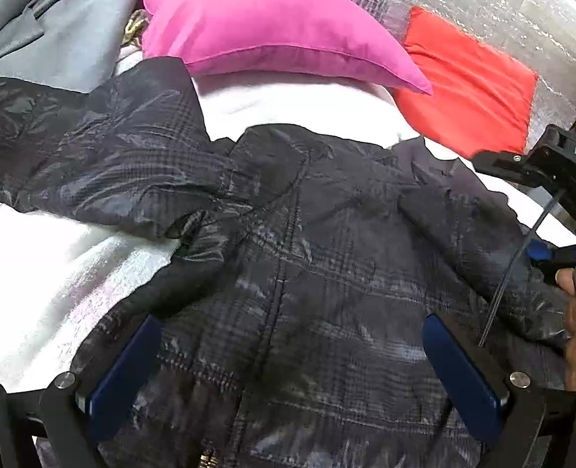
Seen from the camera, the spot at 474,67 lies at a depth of 57.9 centimeters.
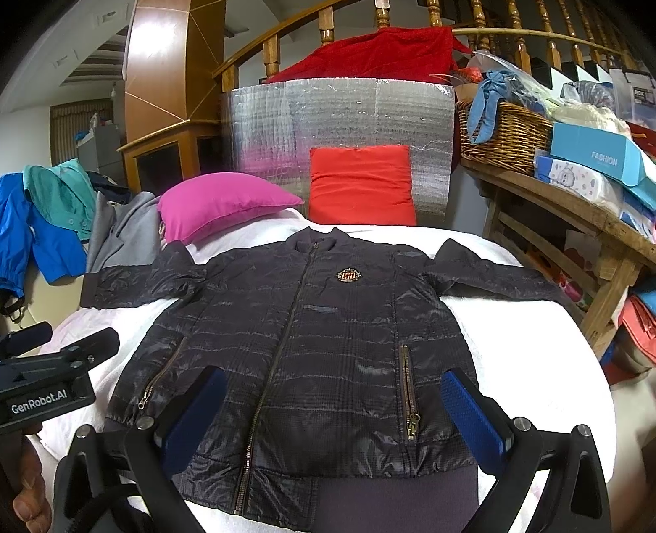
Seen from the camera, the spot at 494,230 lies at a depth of 106.2 centimeters.
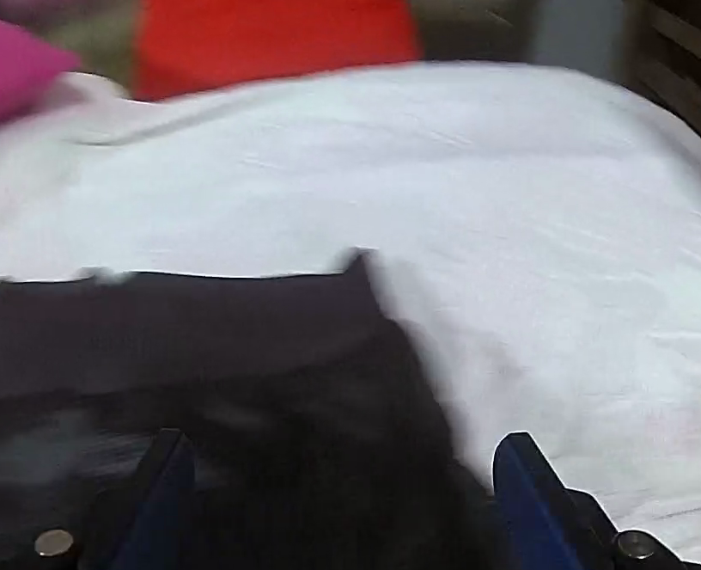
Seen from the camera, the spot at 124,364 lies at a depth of 25.4 centimeters.
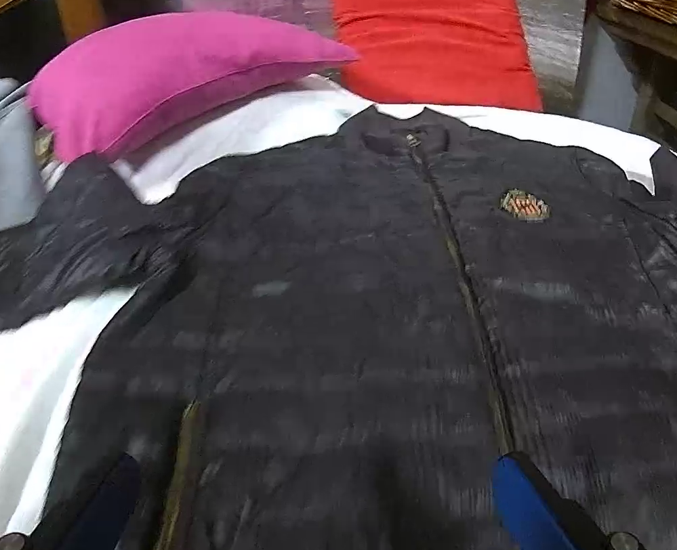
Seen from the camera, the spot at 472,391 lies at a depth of 20.8 centimeters.
